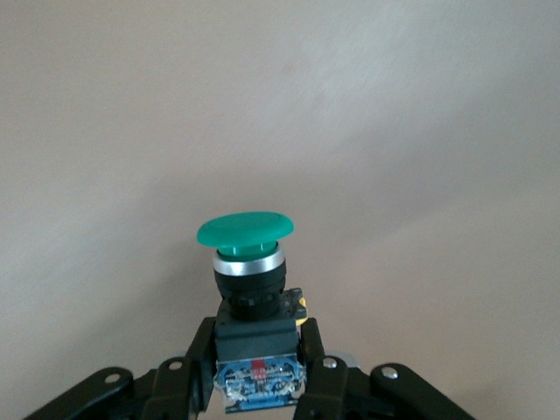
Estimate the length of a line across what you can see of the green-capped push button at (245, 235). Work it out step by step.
True size: about 3.8 cm
Edges: (199, 241), (291, 231)
Size in the image = sqrt((291 - 199)^2 + (241 - 231)^2) = 93 px
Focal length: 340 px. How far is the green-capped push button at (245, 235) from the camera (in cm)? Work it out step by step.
Depth = focal length * true size / size in the image = 340 * 3.8 / 93 = 13.9 cm
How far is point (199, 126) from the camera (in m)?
0.25
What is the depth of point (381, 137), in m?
0.26
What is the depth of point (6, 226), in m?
0.26
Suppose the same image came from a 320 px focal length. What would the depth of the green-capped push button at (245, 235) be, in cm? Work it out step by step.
Depth = focal length * true size / size in the image = 320 * 3.8 / 93 = 13.1 cm
